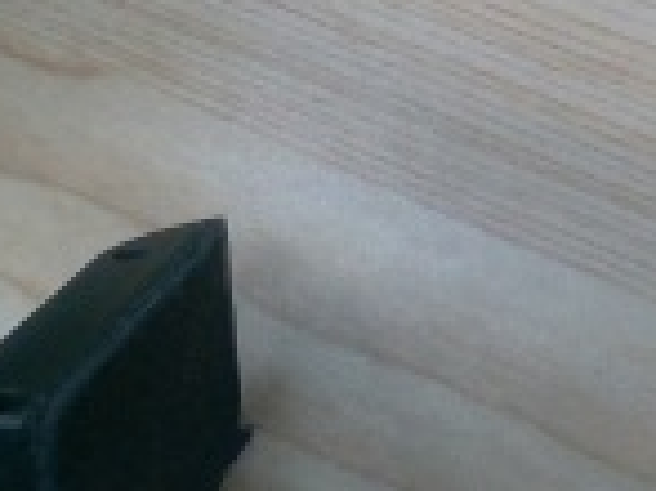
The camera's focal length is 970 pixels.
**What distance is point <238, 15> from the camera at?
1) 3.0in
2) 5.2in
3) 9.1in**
2) 5.2in

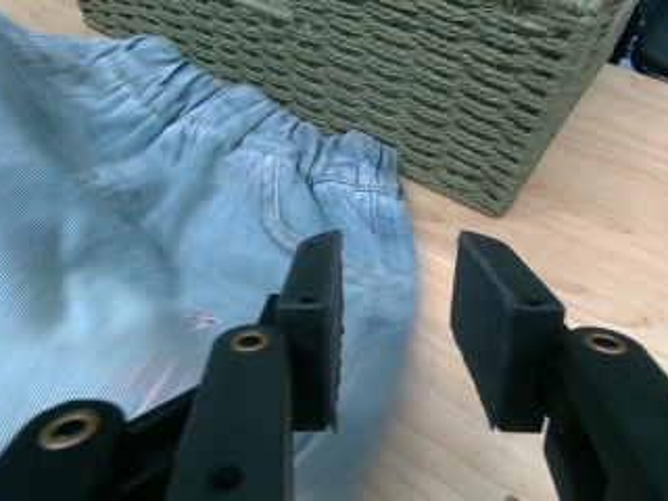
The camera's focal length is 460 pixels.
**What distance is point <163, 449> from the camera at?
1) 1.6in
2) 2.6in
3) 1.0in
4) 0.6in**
2) 2.6in

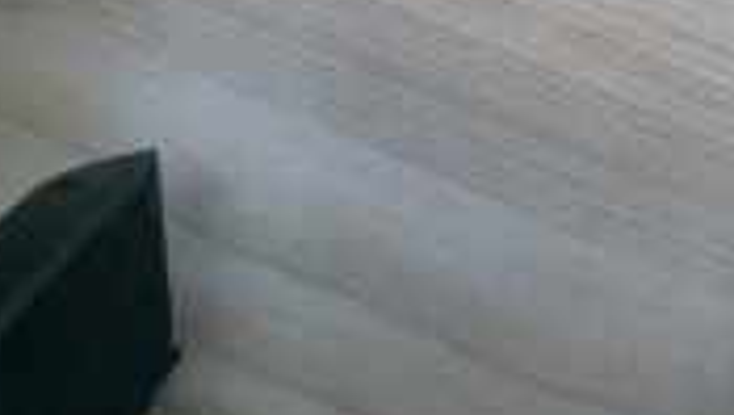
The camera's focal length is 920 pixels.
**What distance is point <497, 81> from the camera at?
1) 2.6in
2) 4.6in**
2) 4.6in

